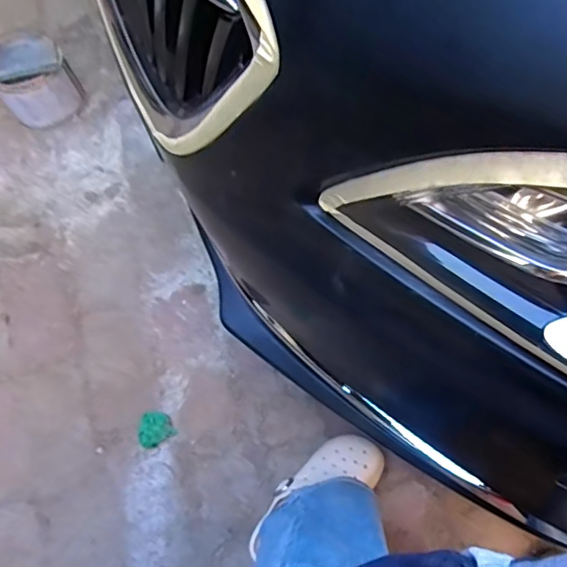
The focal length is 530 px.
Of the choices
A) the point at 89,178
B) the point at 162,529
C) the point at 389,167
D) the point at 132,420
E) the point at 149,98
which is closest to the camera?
the point at 389,167

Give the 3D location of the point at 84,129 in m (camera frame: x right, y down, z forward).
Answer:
(-0.399, -0.299, 1.264)

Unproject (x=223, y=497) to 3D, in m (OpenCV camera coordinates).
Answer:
(-0.098, 0.354, 0.842)

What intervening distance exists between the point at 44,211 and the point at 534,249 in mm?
1068

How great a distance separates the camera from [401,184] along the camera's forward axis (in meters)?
0.314

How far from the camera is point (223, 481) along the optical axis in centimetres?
85.4

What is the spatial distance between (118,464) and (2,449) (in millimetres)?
194

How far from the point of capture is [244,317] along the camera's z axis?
715 millimetres

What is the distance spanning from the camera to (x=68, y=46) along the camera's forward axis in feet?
4.529

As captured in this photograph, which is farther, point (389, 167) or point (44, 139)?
point (44, 139)

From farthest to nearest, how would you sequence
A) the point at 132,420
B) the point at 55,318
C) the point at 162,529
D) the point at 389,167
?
the point at 55,318 > the point at 132,420 > the point at 162,529 > the point at 389,167

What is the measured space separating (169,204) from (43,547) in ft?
2.163

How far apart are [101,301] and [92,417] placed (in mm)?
218

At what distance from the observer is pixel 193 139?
1.458 ft

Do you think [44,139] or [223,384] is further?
[44,139]

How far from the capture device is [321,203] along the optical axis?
0.394 meters

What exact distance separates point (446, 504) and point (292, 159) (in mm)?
651

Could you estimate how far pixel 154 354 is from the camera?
0.981 m

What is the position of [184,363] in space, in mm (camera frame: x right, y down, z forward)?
(-171, 151, 970)

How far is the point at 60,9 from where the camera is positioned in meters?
1.442

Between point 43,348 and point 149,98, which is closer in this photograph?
point 149,98

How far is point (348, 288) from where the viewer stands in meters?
0.410
